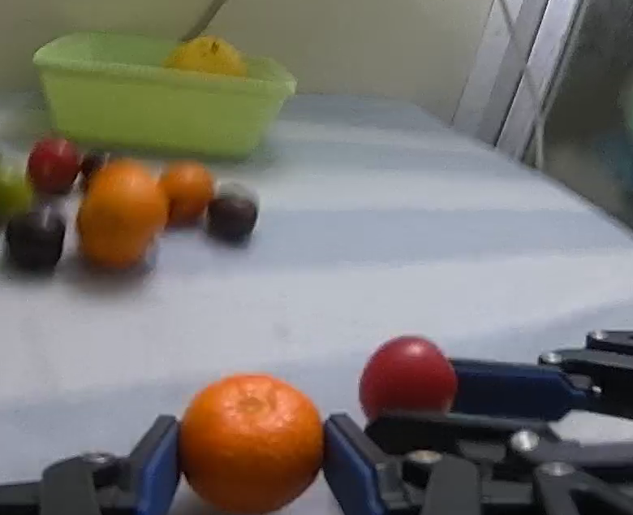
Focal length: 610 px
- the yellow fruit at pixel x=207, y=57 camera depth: 44 centimeters
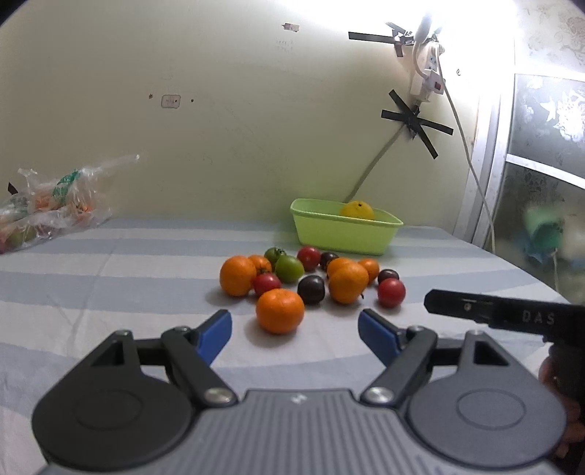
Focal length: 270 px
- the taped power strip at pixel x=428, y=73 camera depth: 43 centimeters
